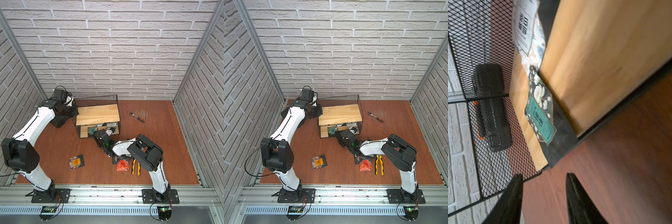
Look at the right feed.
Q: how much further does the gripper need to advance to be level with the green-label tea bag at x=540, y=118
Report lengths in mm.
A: Estimated 63 millimeters.
